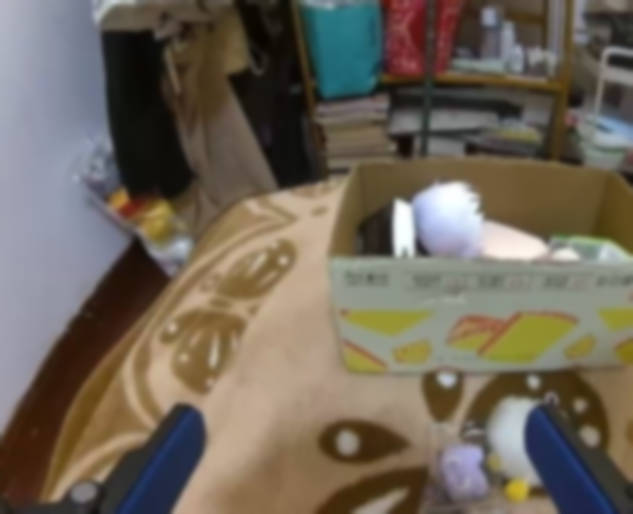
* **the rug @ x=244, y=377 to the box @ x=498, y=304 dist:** 21.3 cm.
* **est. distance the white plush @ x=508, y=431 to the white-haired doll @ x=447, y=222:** 16.0 cm.
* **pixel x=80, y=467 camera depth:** 28.1 cm.
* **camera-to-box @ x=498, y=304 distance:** 22.1 cm.
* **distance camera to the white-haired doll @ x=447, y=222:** 28.7 cm.
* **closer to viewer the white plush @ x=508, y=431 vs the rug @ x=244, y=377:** The white plush.
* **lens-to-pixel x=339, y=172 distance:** 112.9 cm.
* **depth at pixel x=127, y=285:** 117.8 cm.
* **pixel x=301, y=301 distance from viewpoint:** 37.0 cm.
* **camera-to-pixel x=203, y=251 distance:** 50.8 cm.
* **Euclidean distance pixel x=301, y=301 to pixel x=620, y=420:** 30.1 cm.
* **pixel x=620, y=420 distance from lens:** 21.1 cm.
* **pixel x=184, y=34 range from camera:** 80.2 cm.
